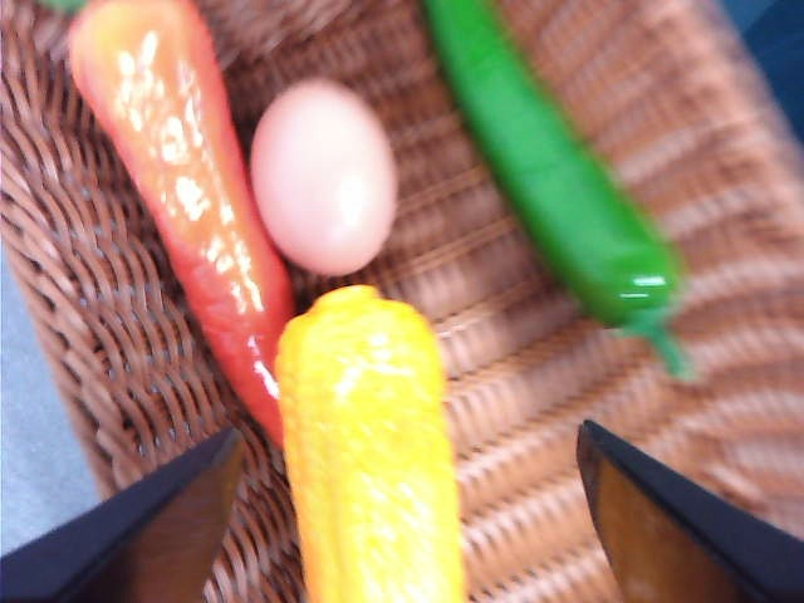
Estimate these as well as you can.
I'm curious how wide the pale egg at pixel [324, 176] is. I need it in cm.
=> approximately 4.3 cm
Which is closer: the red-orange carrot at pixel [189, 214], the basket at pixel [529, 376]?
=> the red-orange carrot
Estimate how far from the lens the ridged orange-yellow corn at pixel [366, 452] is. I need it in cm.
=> approximately 14.3 cm
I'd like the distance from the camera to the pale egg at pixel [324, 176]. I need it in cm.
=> approximately 16.7 cm
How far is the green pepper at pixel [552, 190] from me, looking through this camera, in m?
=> approximately 0.176 m
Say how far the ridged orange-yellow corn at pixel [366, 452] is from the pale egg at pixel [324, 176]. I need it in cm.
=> approximately 8.0 cm
